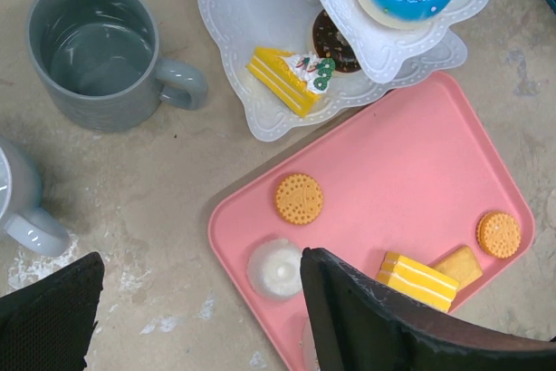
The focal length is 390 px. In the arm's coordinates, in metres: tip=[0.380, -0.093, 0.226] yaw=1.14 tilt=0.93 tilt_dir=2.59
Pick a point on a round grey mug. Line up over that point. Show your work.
Round grey mug: pixel (109, 79)
Spot straight below the gripper: (182, 240)
Gap right in the image ~ -0.067 m
Gap up in the image ~ 0.142 m
Image right, in the arm's axes = (cos(yaw), sin(yaw)) = (cos(1.14), sin(1.14)) = (0.418, 0.909)
Image up, in the arm's axes = (-sin(yaw), cos(yaw)) = (-0.909, 0.418)
Move = gap right * image right + gap up * image up = -0.067 * (0.418, 0.909) + 0.142 * (-0.909, 0.418) = (-0.157, -0.002) m
New position = tip + move = (0.380, -0.093) + (-0.157, -0.002) = (0.223, -0.095) m
Distance to move = sqrt((-0.157)**2 + (-0.002)**2) = 0.157 m
Lined up before the move (within 0.02 m)? 0.157 >= 0.02, so no
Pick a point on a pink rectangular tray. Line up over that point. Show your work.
Pink rectangular tray: pixel (405, 165)
Spot straight below the gripper: (182, 240)
Gap right in the image ~ 0.226 m
Gap up in the image ~ 0.075 m
Image right, in the arm's axes = (cos(yaw), sin(yaw)) = (cos(1.14), sin(1.14)) = (0.418, 0.909)
Image up, in the arm's axes = (-sin(yaw), cos(yaw)) = (-0.909, 0.418)
Move = gap right * image right + gap up * image up = 0.226 * (0.418, 0.909) + 0.075 * (-0.909, 0.418) = (0.026, 0.237) m
New position = tip + move = (0.380, -0.093) + (0.026, 0.237) = (0.406, 0.144) m
Distance to move = sqrt(0.026**2 + 0.237**2) = 0.238 m
Lined up before the move (within 0.02 m)? 0.238 >= 0.02, so no
